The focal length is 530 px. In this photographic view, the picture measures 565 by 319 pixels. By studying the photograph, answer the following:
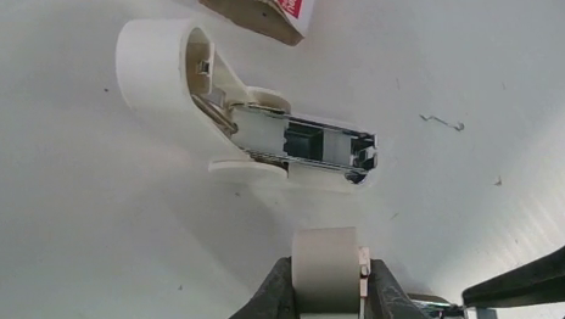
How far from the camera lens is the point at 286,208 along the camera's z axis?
19.2 cm

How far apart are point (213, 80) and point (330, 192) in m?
0.065

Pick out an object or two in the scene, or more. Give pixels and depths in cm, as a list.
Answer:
- tabletop [4, 220]: 16.4 cm

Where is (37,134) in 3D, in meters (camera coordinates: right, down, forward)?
(-0.075, -0.007, 0.172)

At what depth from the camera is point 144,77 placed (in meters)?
0.120

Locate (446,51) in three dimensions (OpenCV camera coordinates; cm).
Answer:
(7.3, -4.8, 23.2)

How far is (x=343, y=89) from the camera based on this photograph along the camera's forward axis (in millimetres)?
211

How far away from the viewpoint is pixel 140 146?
0.181 meters

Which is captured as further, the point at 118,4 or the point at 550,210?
the point at 550,210

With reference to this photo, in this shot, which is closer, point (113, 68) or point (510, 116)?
point (113, 68)

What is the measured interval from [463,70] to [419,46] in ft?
0.078

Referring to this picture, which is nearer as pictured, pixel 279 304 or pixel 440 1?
pixel 279 304

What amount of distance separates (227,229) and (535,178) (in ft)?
0.478

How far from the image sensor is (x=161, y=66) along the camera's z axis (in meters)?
0.118

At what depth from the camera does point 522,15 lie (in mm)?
252

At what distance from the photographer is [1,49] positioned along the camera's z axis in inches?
6.89

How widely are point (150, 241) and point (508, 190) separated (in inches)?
6.06

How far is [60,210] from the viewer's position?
16.9 centimetres
